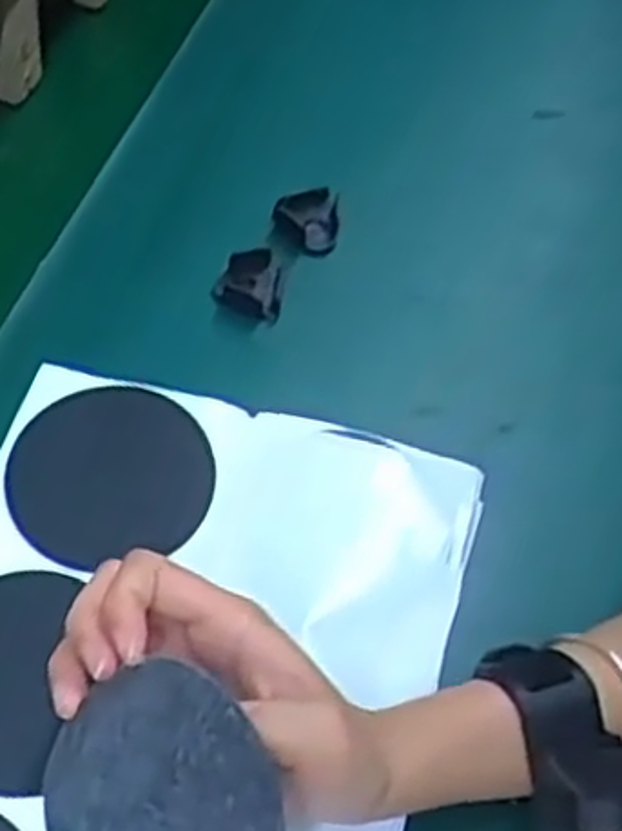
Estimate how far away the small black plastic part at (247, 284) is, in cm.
62.8
